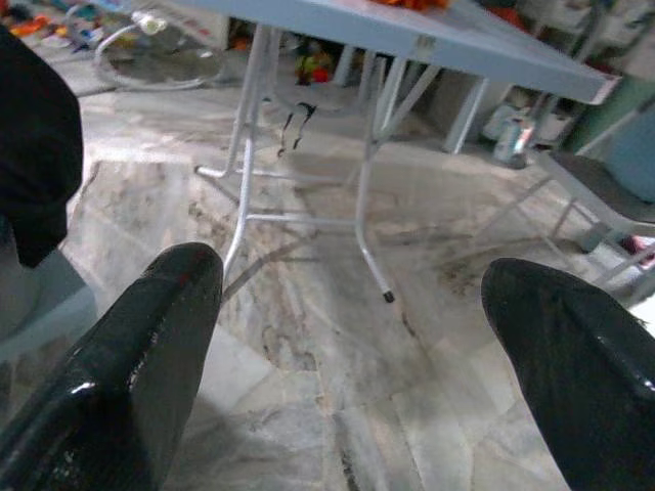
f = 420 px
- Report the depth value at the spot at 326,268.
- 1.20 metres
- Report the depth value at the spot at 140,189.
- 1.24 metres
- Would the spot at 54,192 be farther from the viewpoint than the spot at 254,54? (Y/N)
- N
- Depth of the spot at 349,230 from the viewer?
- 1.36 metres
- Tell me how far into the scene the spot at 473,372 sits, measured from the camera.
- 1.07 metres
